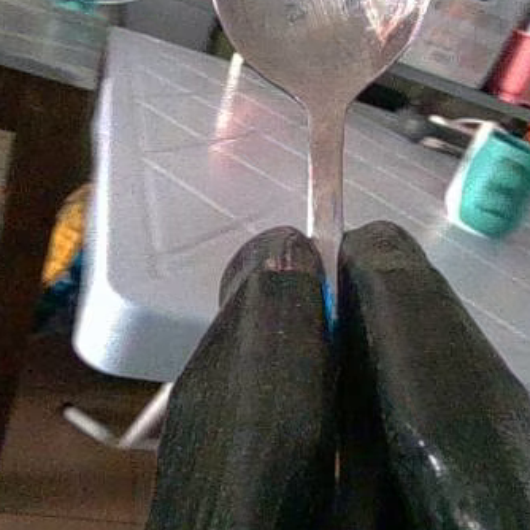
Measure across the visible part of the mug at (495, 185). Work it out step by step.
Physical size ≈ 7.6 cm
Endpoints: (460, 166), (528, 203)
Size in pixels = √((528 - 460)² + (203 - 166)²) = 77 px
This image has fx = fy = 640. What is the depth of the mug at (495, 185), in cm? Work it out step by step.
Distance from the camera = focal length · physical size / size in pixels = 640 · 7.6 / 77 = 63.2 cm
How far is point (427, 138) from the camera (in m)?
0.929
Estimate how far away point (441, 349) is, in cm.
6.7
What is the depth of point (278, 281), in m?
0.077
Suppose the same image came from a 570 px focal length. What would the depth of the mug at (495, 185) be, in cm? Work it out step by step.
Distance from the camera = focal length · physical size / size in pixels = 570 · 7.6 / 77 = 56.3 cm
